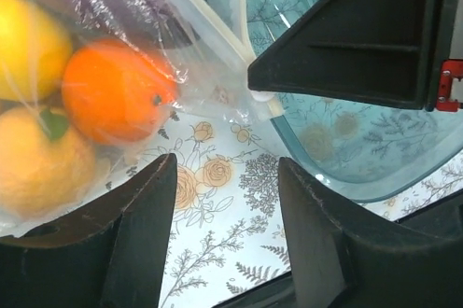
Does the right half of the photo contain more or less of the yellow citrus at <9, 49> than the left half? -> less
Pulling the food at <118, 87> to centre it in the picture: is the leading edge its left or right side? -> right
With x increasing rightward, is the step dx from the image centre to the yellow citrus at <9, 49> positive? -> no
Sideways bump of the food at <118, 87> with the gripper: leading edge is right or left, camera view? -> left
